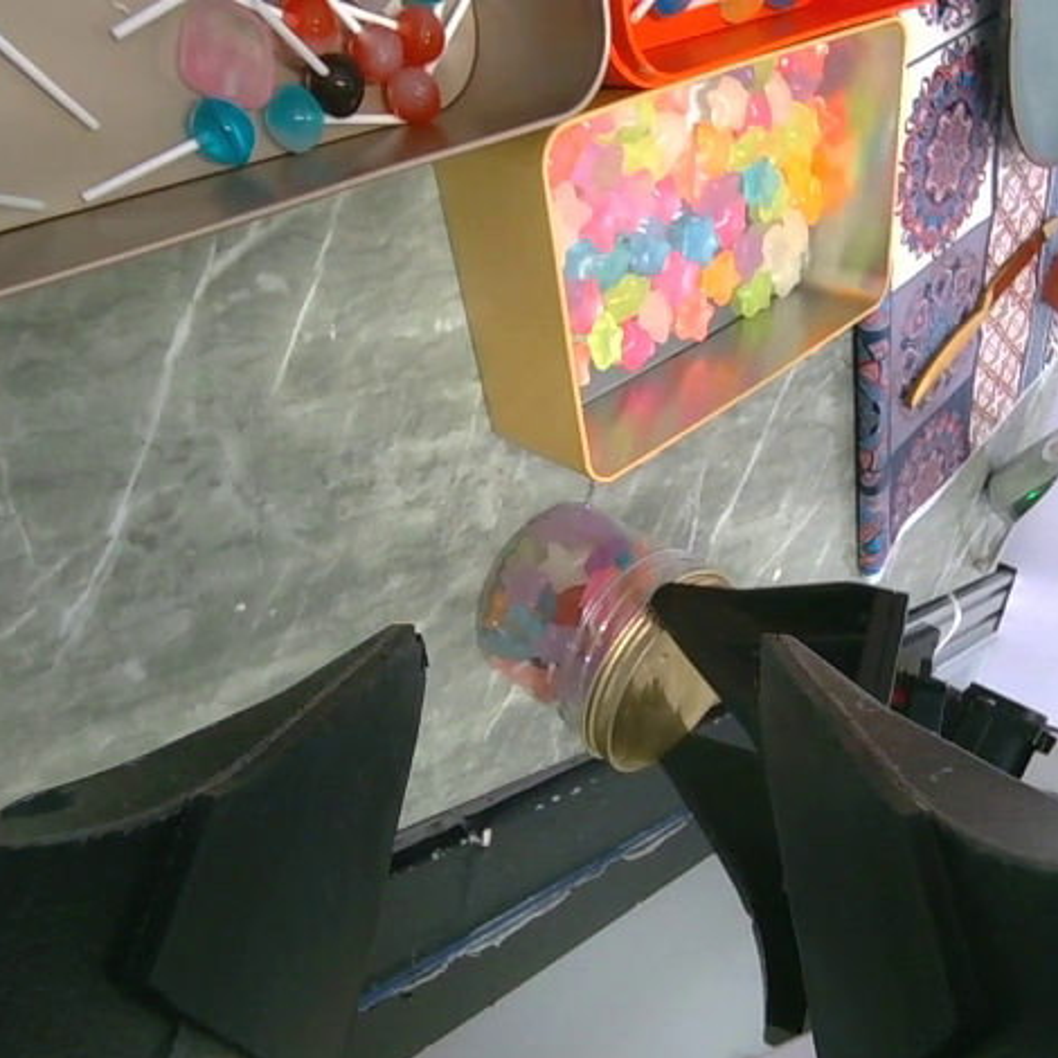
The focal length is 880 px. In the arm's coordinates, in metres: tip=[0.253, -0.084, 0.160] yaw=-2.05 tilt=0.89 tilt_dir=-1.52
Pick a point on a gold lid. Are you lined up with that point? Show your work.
Gold lid: at (651, 696)
Spot straight below the gripper: (202, 431)
Gap right in the picture: about 0.116 m
Gap up in the picture: about -0.118 m
Picture right, in the arm's axes = (cos(yaw), sin(yaw)) = (cos(-2.05), sin(-2.05)) = (-0.461, -0.887)
Picture up, in the arm's axes = (-sin(yaw), cos(yaw)) = (0.887, -0.461)
Move = gap right * picture right + gap up * picture up = 0.116 * (-0.461, -0.887) + (-0.118) * (0.887, -0.461) = (-0.158, -0.048) m
Goal = tip + move = (0.253, -0.084) + (-0.158, -0.048) = (0.095, -0.132) m
Length of the move = sqrt((-0.158)^2 + (-0.048)^2) = 0.165 m
Lined up (within 0.02 m)? 0.165 >= 0.02, so no
